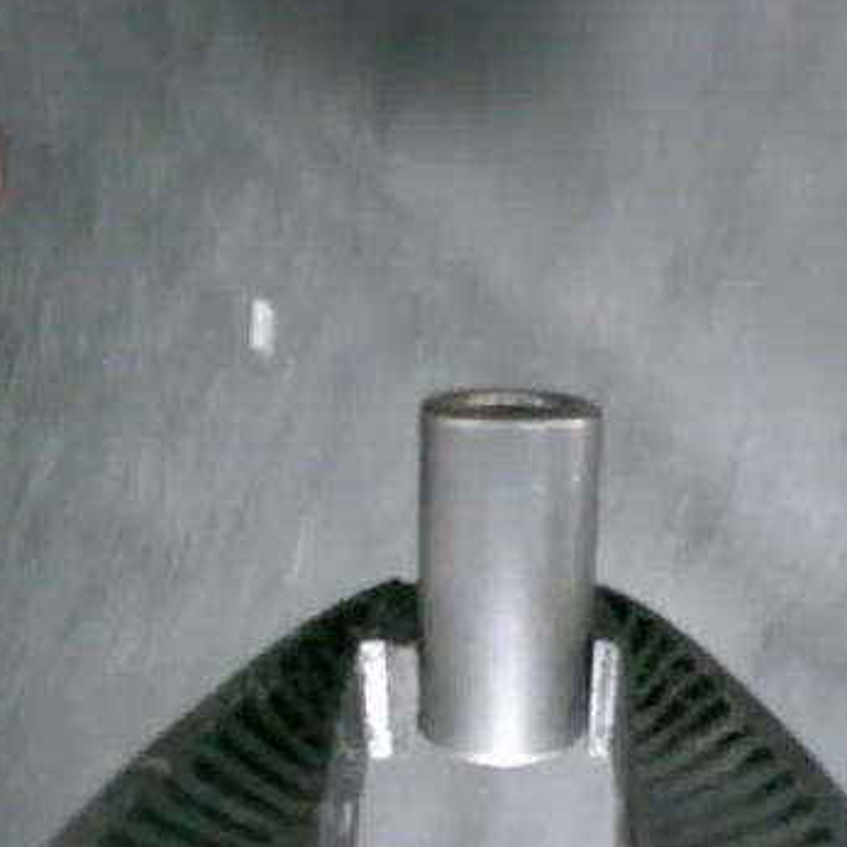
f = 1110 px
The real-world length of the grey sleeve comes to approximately 42 mm.
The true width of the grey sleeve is 20 mm.
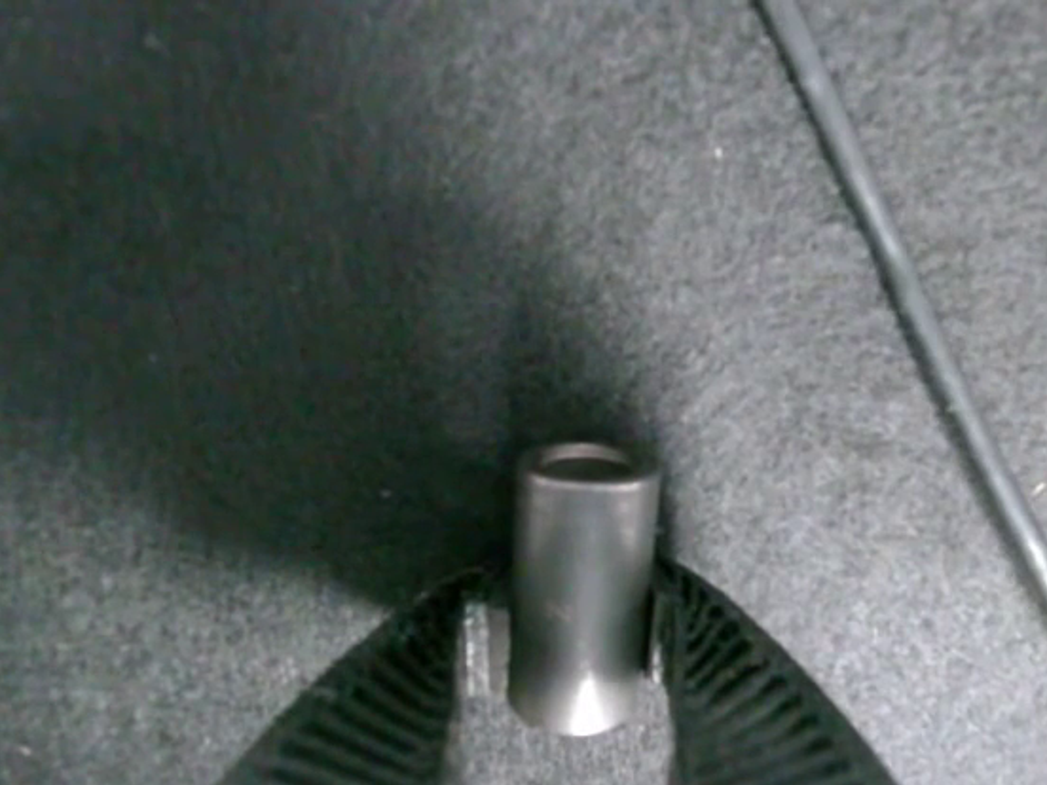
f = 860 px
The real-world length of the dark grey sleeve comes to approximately 38 mm.
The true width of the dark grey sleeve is 18 mm.
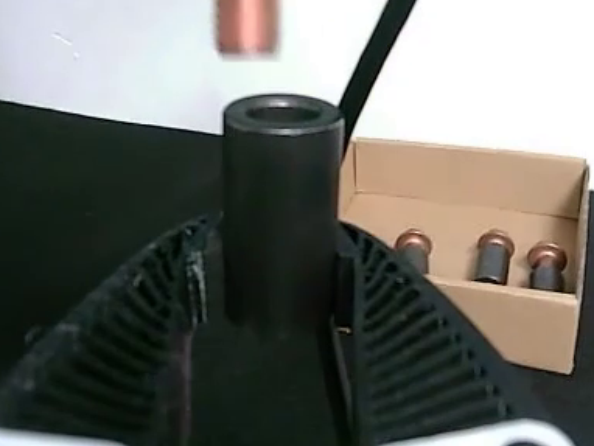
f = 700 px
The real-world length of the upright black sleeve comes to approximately 43 mm.
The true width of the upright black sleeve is 20 mm.
